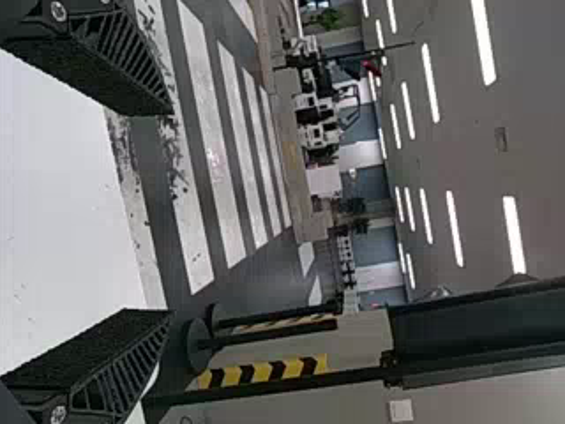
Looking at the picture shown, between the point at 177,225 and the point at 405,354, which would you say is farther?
the point at 177,225

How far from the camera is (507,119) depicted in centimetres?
351.7

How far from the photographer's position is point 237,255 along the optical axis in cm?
350.3

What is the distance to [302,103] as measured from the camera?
8.993 m

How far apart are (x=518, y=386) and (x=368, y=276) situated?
1235.5 cm

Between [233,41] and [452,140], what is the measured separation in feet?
10.850

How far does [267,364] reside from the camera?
230.3 centimetres

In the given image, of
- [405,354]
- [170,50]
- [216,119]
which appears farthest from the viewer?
[216,119]

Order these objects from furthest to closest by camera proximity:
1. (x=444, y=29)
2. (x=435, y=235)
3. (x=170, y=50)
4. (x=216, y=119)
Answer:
(x=435, y=235) > (x=444, y=29) > (x=216, y=119) > (x=170, y=50)

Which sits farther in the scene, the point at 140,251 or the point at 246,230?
the point at 246,230

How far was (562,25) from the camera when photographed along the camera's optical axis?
2.433 metres

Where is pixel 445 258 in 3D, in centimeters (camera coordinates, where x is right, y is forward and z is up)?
(314.4, 716.3, -90.3)

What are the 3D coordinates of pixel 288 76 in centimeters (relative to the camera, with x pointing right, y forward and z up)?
(11.6, 660.8, 233.1)

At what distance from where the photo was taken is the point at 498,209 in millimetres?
4098

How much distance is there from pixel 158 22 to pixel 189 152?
2.942 feet

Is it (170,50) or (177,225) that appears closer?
(177,225)

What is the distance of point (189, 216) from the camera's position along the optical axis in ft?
8.784

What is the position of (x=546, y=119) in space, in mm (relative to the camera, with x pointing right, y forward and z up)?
(2064, 2836, 726)

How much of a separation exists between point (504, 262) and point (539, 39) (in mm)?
2443

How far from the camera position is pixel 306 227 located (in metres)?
6.806

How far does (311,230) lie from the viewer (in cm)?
680.9

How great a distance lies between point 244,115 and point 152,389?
11.124 feet

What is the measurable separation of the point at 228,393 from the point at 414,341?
0.746 m
